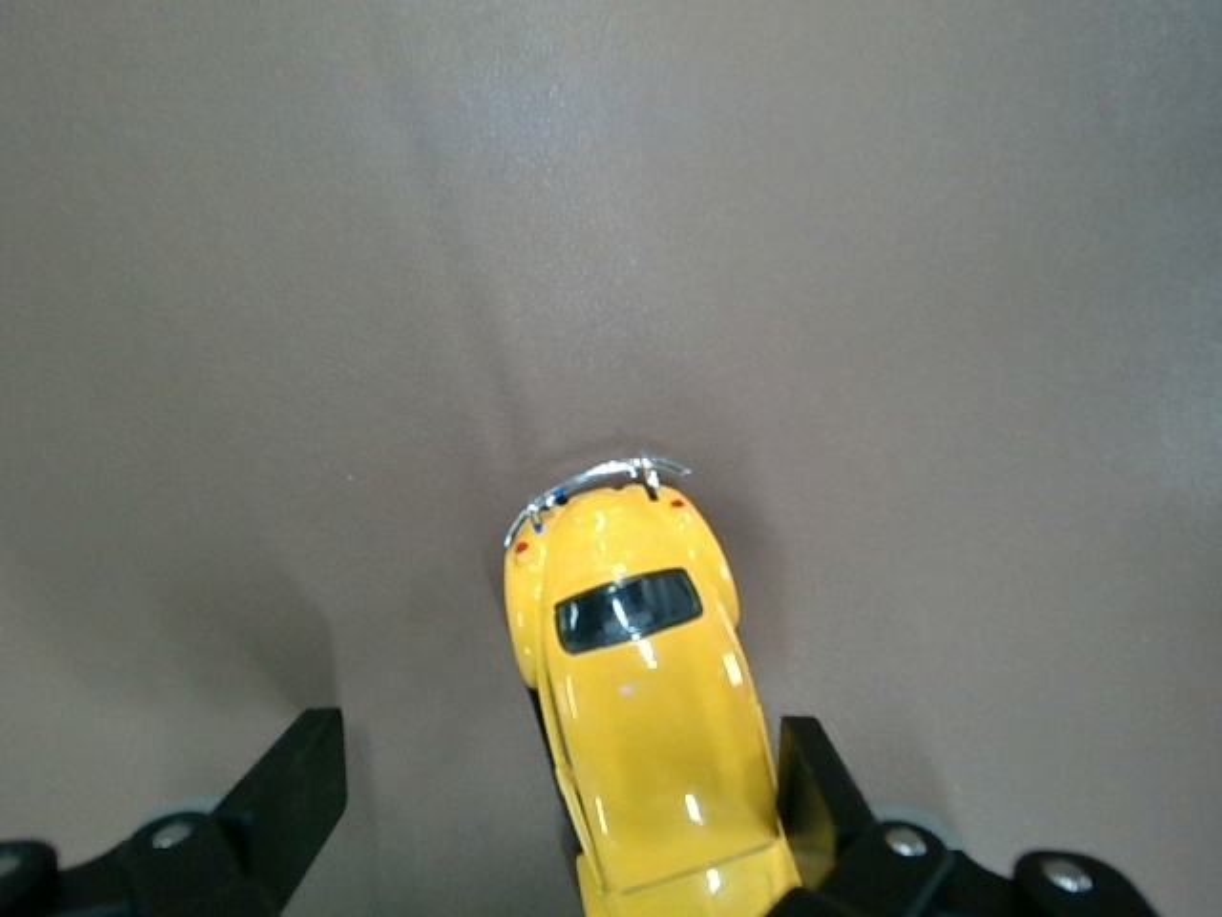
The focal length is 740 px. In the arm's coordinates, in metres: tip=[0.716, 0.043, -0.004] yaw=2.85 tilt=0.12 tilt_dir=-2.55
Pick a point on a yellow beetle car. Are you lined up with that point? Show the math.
Yellow beetle car: pixel (621, 600)
Spot straight below the gripper: (567, 730)
Error right in the picture ~ 0.011 m
Error up in the picture ~ 0.034 m
Picture right, in the arm's axes = (cos(yaw), sin(yaw)) = (cos(2.85), sin(2.85)) = (-0.958, 0.287)
Picture up, in the arm's axes = (-sin(yaw), cos(yaw)) = (-0.287, -0.958)
Move = error right * picture right + error up * picture up = 0.011 * (-0.958, 0.287) + 0.034 * (-0.287, -0.958) = (-0.020, -0.029) m
Goal = tip + move = (0.716, 0.043) + (-0.020, -0.029) = (0.696, 0.014) m
Distance to move = sqrt((-0.020)**2 + (-0.029)**2) = 0.035 m
Lined up (within 0.02 m)? 0.035 >= 0.02, so no
